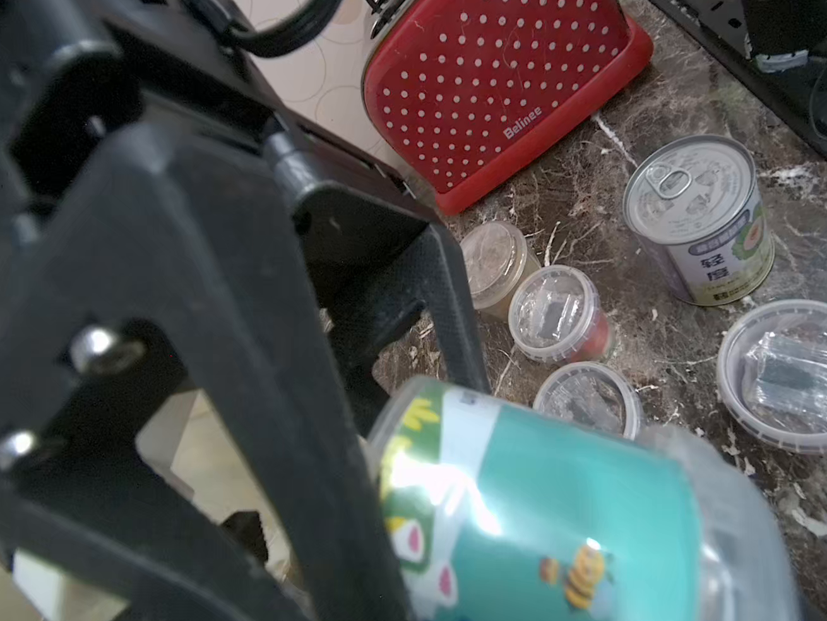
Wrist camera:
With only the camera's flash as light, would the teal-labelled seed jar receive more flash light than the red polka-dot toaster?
Yes
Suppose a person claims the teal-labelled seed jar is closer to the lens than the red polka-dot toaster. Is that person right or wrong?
Right
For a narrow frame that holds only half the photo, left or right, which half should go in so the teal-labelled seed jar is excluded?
Left
